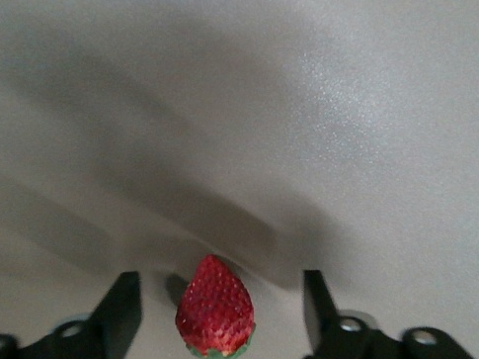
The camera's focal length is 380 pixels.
the red strawberry distance from fingertips = 1 inch
